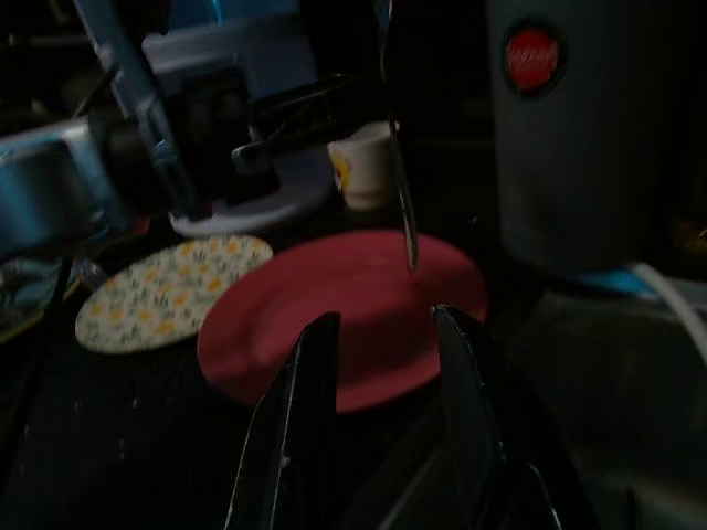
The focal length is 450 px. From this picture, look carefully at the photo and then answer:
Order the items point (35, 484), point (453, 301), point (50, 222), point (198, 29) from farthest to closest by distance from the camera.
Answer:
point (198, 29)
point (453, 301)
point (35, 484)
point (50, 222)

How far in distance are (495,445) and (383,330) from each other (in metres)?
0.252

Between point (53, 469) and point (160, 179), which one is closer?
point (160, 179)

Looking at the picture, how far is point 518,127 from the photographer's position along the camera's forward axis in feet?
0.988

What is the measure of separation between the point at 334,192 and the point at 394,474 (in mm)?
379

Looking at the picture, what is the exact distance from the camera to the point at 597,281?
1.087 ft

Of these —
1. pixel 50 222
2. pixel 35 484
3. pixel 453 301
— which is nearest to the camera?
pixel 50 222

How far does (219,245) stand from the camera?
0.484 metres

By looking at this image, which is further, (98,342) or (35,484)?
(98,342)

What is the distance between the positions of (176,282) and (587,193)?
14.45 inches

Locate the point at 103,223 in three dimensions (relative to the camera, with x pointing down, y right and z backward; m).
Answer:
(-0.016, -0.111, -0.197)

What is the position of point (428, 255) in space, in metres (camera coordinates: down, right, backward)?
(-0.003, 0.065, -0.381)

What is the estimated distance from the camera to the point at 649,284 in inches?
12.20

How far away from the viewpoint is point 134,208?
20.1 cm

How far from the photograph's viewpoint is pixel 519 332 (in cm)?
30.5

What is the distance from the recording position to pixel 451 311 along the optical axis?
0.102 meters

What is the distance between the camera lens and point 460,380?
8.5 cm

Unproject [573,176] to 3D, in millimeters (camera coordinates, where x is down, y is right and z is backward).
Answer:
(-55, 147, -293)

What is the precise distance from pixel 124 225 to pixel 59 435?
0.175 metres

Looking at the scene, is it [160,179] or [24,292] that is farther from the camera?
[24,292]

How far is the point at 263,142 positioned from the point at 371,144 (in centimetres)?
28.6

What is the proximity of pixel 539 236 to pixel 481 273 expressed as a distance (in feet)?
0.183

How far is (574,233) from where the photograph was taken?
31.5 centimetres
